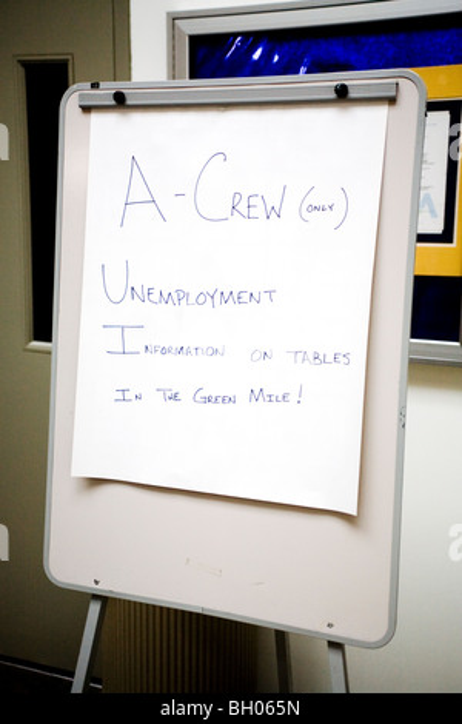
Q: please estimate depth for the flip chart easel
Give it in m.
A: 1.90 m
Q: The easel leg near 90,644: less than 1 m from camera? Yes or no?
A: no
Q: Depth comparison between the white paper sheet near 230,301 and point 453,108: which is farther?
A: point 453,108
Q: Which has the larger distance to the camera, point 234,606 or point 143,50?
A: point 143,50
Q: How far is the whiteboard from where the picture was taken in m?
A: 1.96 m
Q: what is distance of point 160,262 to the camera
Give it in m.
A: 1.92 m
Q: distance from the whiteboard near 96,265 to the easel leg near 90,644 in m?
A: 0.75 m
